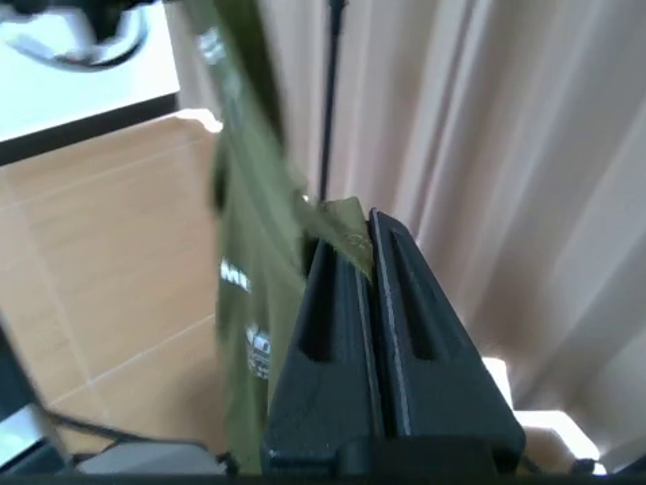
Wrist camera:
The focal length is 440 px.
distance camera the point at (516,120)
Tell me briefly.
Depth: 74.9 centimetres.
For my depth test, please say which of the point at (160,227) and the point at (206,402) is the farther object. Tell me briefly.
I'd go with the point at (160,227).
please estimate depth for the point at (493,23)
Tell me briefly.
Roughly 67.0 centimetres.
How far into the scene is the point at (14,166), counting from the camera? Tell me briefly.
Looks like 181.4 centimetres.
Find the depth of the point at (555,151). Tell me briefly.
69.6 centimetres or so.
